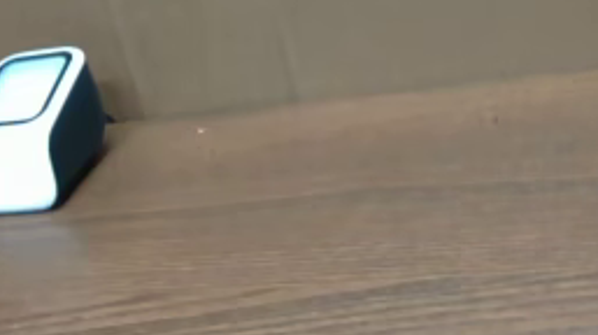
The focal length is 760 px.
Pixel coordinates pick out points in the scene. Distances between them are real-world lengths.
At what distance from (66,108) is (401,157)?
10.09 inches

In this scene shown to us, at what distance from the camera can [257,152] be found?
59.0cm

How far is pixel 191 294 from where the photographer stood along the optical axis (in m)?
0.442

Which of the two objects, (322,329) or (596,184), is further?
(596,184)

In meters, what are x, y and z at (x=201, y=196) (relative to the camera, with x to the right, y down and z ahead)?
(-0.070, 0.020, 0.543)

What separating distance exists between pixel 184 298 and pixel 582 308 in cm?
21.6

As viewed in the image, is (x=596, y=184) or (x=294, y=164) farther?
(x=294, y=164)

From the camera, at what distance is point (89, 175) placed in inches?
24.21

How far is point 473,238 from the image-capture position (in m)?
0.432

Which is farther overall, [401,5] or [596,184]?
[401,5]

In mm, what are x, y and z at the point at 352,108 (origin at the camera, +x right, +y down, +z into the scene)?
(44, -50, 624)

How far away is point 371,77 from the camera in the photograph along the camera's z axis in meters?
0.636

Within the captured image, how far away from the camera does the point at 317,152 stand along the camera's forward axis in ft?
1.865

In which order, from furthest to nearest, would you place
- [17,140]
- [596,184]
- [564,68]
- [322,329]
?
[564,68], [17,140], [596,184], [322,329]

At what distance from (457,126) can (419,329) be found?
21.8 cm

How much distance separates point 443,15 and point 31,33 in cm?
36.9

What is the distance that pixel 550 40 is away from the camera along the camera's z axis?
23.17 inches

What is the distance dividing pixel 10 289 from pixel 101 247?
0.062 m

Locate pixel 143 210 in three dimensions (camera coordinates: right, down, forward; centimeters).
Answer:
(-11.1, 3.0, 54.3)

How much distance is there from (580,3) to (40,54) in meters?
0.434

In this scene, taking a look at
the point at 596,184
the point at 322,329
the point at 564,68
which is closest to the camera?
the point at 322,329

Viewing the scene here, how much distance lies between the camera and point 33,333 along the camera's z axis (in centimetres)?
44.0

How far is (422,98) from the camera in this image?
0.609 metres
